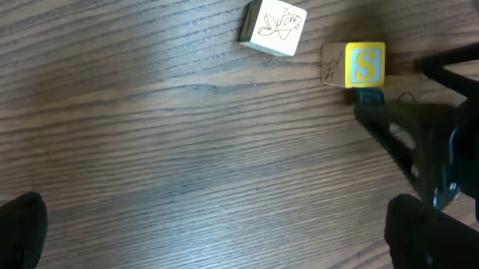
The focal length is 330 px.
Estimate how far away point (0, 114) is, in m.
0.208
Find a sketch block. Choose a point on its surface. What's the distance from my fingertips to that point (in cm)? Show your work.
Where the fingertips would meet: pixel (209, 211), depth ~ 9.5 cm
Sketch block: pixel (275, 19), depth ~ 20.3 cm
Forward = object depth - fingertip depth = 20.3 - 9.5 = 10.8 cm
Right of the fingertips ~ 4.0 cm
Down from the fingertips ~ -8.0 cm
Total distance = sqrt(forward**2 + right**2 + down**2) = sqrt(10.8**2 + 4.0**2 + (-8.0)**2) = 14.0 cm
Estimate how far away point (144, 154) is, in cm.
22.9
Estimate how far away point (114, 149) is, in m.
0.225
